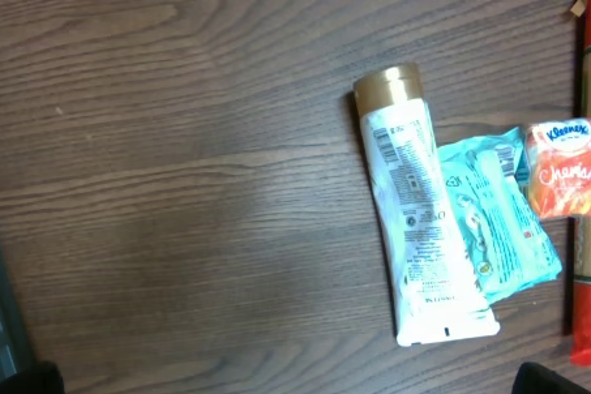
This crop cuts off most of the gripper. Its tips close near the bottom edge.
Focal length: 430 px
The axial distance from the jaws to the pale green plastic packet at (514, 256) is 8.2 inches.
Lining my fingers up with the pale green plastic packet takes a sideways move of 7.0 inches to the right.
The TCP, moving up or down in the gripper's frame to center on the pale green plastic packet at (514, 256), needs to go 3.2 inches down.
